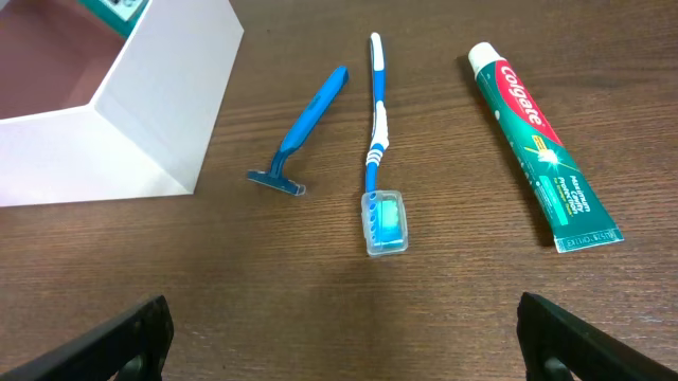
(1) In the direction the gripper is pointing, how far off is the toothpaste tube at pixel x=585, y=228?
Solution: The along-axis distance from the fingertips to the toothpaste tube at pixel x=585, y=228 works out to 2.9in.
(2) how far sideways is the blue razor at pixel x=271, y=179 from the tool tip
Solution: The lateral move that lines the hand up with the blue razor at pixel x=271, y=179 is 1.7in to the left.
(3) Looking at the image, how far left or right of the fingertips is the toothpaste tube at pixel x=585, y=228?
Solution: The arm's lateral step to align the jaws with the toothpaste tube at pixel x=585, y=228 is 4.8in to the right.
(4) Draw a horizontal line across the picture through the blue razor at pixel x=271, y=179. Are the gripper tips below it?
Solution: Yes.
